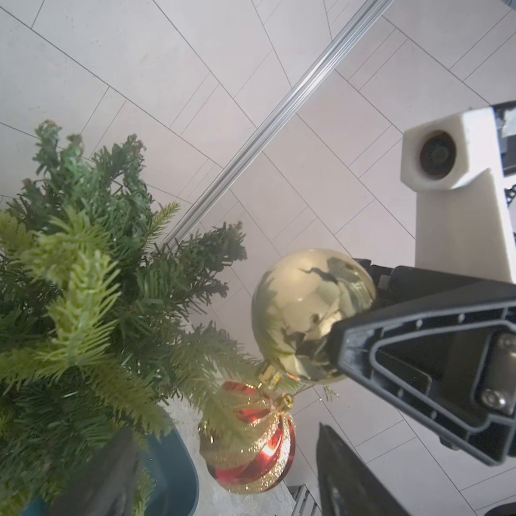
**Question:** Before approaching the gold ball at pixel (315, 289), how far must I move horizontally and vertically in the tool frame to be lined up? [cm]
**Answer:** It's 3.7 centimeters to the right and 2.3 centimeters up in the gripper's frame.

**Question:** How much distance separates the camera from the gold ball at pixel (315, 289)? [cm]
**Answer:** 12.7 centimeters, roughly.

